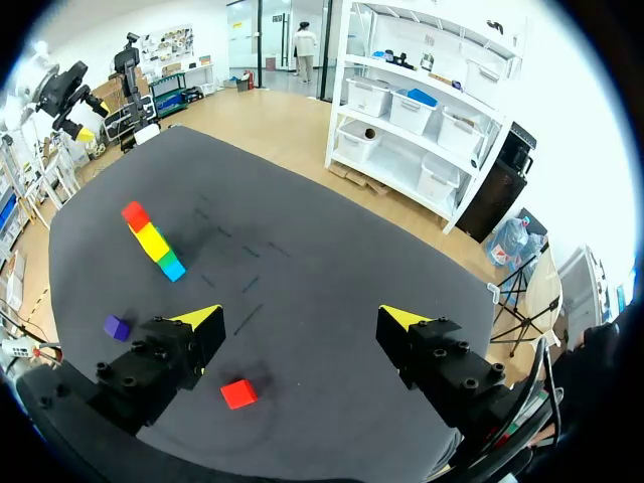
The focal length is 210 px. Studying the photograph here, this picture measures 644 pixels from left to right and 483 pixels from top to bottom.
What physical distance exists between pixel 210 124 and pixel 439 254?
2.763 metres

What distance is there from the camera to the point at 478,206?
1.155m

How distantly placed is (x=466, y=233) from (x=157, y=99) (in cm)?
429.5

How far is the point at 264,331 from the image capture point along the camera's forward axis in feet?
0.852

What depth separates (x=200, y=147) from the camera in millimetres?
551

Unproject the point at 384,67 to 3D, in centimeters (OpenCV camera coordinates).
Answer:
(45.7, -101.2, 93.1)

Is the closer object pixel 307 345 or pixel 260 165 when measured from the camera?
pixel 307 345

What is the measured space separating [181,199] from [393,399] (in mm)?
534

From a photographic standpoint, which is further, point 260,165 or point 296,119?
point 296,119

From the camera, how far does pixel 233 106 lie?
8.591 feet

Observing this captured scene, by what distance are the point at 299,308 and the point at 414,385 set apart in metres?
0.236

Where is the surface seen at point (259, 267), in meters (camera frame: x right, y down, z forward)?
(-0.077, 0.050, 0.321)

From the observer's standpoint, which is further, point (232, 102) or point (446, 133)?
point (232, 102)

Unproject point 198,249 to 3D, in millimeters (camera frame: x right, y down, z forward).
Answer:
(-190, 24, 332)

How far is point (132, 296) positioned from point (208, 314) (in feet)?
1.020

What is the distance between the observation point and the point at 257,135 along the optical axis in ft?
6.611

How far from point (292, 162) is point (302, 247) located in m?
1.534

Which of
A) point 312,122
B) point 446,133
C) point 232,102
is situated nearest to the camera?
point 446,133

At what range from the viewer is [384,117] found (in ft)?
3.933

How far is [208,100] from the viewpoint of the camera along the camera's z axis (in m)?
2.910

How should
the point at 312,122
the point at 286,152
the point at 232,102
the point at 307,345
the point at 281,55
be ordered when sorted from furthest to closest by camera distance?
the point at 281,55, the point at 232,102, the point at 312,122, the point at 286,152, the point at 307,345

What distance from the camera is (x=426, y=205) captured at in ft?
4.352

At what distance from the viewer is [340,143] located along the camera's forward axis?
1.511 metres
